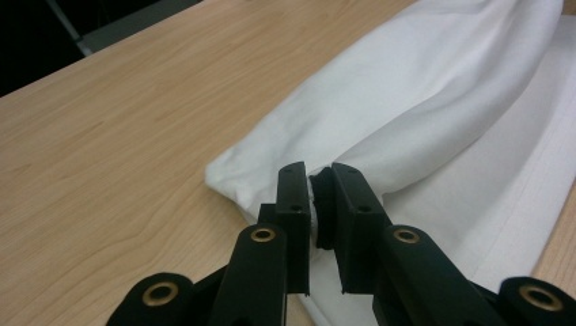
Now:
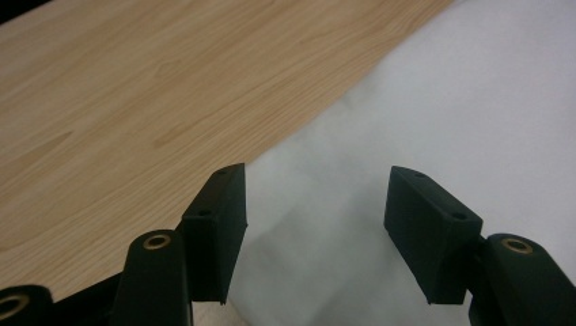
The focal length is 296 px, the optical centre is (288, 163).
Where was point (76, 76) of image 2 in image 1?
[104, 95]
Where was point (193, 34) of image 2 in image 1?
[179, 66]
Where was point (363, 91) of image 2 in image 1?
[276, 82]
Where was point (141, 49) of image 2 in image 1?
[146, 77]
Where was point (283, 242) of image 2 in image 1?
[225, 149]
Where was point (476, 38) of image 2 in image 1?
[342, 51]
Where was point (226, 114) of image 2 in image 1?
[197, 102]
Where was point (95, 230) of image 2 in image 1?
[120, 161]
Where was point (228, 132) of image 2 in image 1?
[198, 109]
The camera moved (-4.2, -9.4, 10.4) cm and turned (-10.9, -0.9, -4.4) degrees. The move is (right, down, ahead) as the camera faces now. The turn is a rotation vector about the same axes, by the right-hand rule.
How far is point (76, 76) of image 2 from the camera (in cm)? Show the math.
Match in image 1: (104, 95)
Lens distortion: small
Corrected for the turn = (104, 95) rotated by (10.9, 0.9, 4.4) degrees = (106, 18)
Shift in y = 18 - 76 = -58 px
Pixels from centre = 18 - 163 = -145 px
Depth = (focal length * move down - pixels from centre * move ahead) / shift = (296 * (-9.4) - (-145) * 10.4) / (-58) = (-2782.4 - (-1508)) / (-58) = -1274.4 / (-58) = 22.0 cm
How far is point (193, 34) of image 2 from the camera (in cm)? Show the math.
Match in image 1: (179, 66)
Lens distortion: small
Corrected for the turn = (179, 66) rotated by (10.9, 0.9, 4.4) degrees = (185, -9)
Shift in y = -9 - 34 = -43 px
Pixels from centre = -9 - 163 = -172 px
Depth = (focal length * move down - pixels from centre * move ahead) / shift = (296 * (-9.4) - (-172) * 10.4) / (-43) = (-2782.4 - (-1788.8)) / (-43) = -993.6 / (-43) = 23.1 cm
